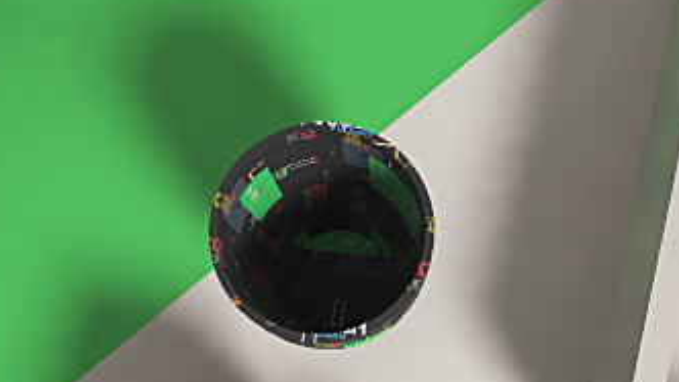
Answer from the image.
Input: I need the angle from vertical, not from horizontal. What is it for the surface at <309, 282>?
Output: about 90°
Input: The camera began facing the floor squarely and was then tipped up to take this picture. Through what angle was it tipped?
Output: about 15°
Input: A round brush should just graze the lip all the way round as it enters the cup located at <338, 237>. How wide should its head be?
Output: about 5.7cm
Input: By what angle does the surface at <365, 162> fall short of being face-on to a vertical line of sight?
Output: about 87°
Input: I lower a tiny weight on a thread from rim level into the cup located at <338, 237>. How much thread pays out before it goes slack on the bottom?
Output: about 8.0cm
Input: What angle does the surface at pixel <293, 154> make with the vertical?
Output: about 2°
